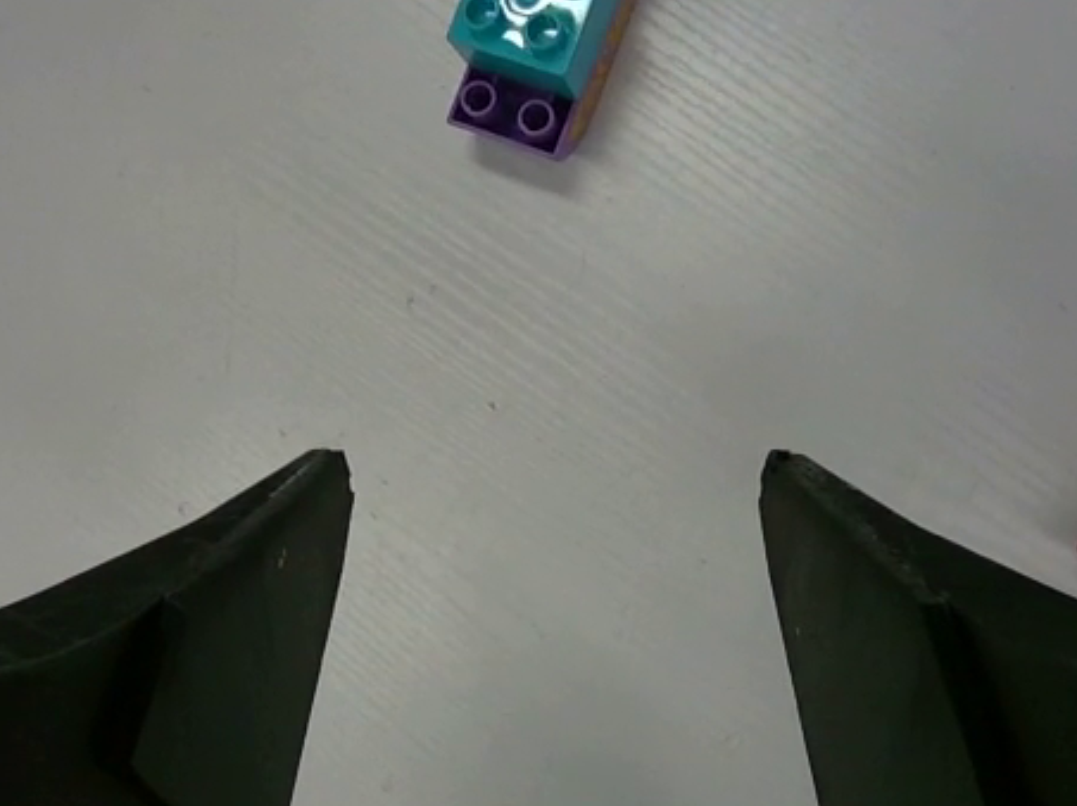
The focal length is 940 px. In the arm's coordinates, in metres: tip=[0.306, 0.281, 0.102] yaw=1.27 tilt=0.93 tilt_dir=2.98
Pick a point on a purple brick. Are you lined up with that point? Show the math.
Purple brick: at (493, 105)
Going straight down, the gripper lands at: (626, 443)
Error right in the image ≈ -0.030 m
Error up in the image ≈ 0.085 m
Image right, in the arm's axes = (cos(yaw), sin(yaw)) = (cos(1.27), sin(1.27)) = (0.296, 0.955)
Image up, in the arm's axes = (-sin(yaw), cos(yaw)) = (-0.955, 0.296)
Move = error right × image right + error up × image up = -0.030 × (0.296, 0.955) + 0.085 × (-0.955, 0.296) = (-0.090, -0.003) m
New position = tip + move = (0.306, 0.281) + (-0.090, -0.003) = (0.216, 0.278) m
Length of the move = √((-0.090)² + (-0.003)²) = 0.090 m
Lined up (within 0.02 m)? 0.090 ≥ 0.02, so no
